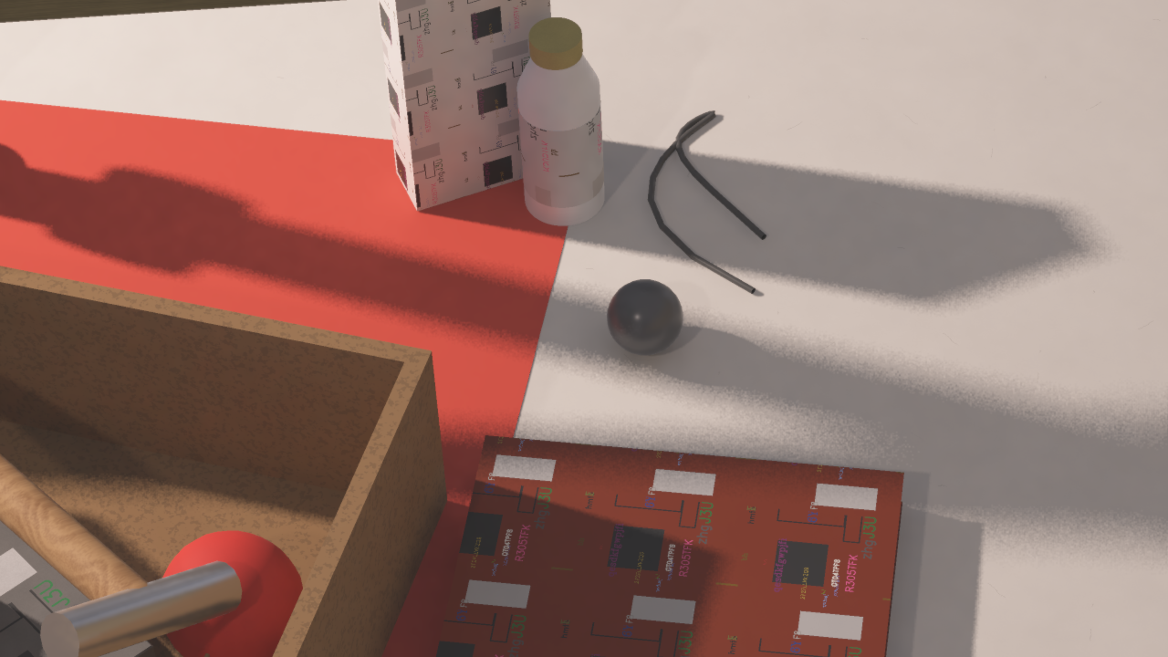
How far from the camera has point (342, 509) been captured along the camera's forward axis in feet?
5.301

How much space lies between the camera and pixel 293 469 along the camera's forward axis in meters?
1.775

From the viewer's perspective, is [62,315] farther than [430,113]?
No

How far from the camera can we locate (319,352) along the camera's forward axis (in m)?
1.696

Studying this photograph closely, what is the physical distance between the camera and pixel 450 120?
188.4cm

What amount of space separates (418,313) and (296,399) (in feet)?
0.518

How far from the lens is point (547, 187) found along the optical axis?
1892mm

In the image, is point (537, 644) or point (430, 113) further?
point (430, 113)

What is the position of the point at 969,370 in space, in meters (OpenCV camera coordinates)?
(0.215, 0.023, 1.825)

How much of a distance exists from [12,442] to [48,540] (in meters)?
0.211

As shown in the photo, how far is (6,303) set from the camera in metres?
1.743

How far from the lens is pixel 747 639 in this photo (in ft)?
5.481

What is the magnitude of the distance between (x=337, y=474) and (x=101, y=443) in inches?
5.51

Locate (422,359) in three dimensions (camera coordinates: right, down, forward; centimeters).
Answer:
(-8.3, 1.6, 168.2)

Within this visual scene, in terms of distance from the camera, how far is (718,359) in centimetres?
183.7

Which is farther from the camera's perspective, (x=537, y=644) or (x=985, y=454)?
(x=985, y=454)

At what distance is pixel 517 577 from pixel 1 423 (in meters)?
0.321
